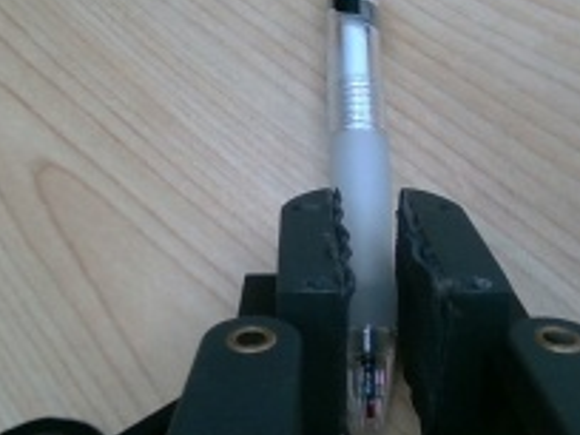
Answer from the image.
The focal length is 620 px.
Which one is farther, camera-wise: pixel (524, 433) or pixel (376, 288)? pixel (376, 288)
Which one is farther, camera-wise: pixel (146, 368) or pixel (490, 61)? pixel (490, 61)
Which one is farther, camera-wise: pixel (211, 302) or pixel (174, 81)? pixel (174, 81)
